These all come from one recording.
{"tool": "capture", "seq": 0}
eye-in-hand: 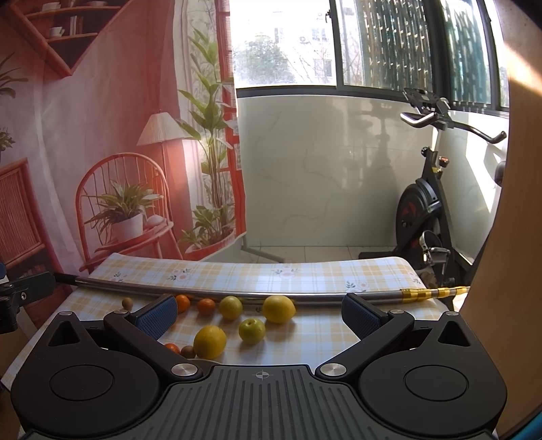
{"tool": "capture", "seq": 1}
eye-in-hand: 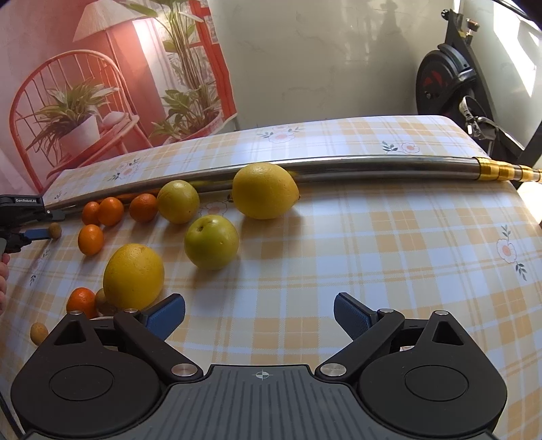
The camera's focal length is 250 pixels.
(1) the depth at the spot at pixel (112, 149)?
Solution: 69.7cm.
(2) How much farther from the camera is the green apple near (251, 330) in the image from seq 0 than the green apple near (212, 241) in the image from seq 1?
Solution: 21.5cm.
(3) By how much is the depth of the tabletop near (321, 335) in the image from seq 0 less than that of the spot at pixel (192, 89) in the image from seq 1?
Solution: 43.6cm.
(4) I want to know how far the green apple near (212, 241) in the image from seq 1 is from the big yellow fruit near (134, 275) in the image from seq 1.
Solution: 7.0cm.
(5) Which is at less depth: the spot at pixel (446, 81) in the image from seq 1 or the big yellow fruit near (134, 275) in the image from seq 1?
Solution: The big yellow fruit near (134, 275) in the image from seq 1.
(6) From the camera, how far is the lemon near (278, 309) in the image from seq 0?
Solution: 45.3cm.
